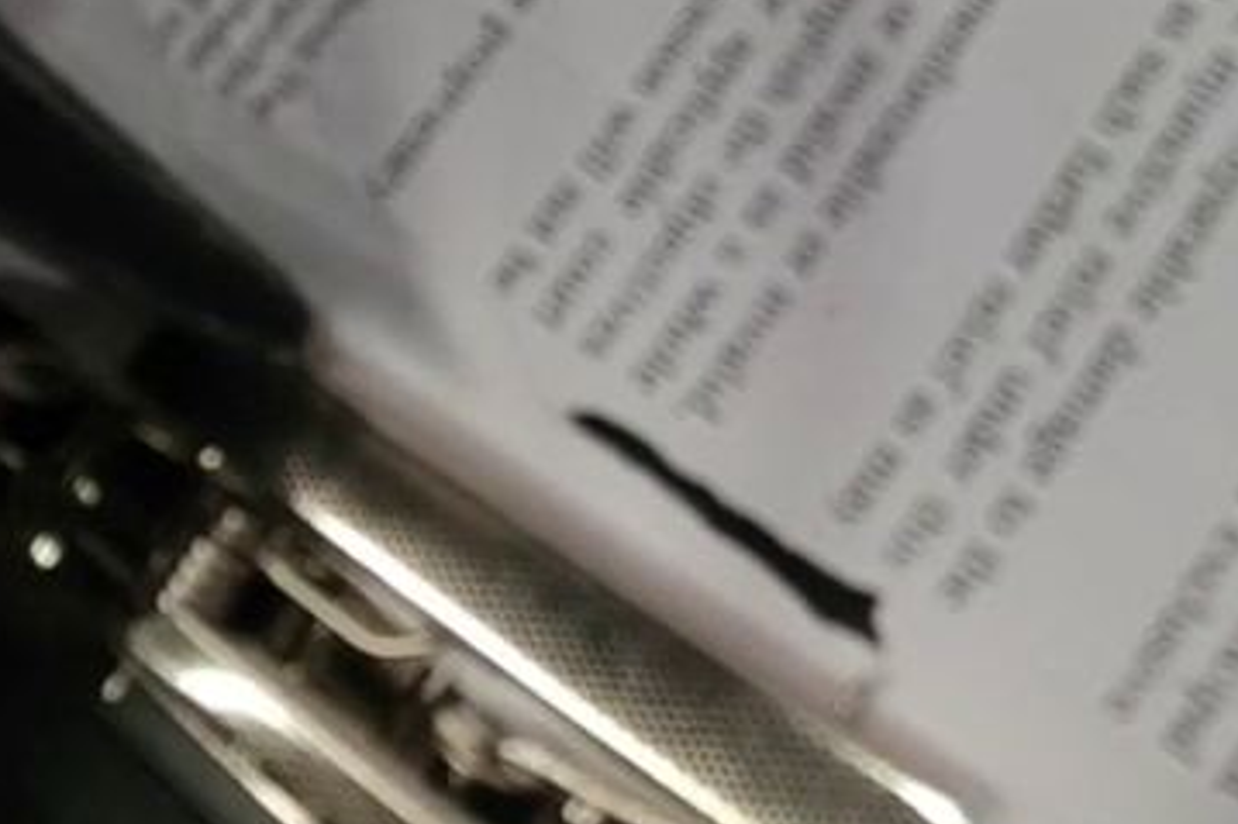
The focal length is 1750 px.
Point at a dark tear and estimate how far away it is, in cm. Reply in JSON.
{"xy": [825, 598], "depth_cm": 11.5}
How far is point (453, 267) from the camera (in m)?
0.127
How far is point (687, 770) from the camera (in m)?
0.111
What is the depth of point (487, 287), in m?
0.126
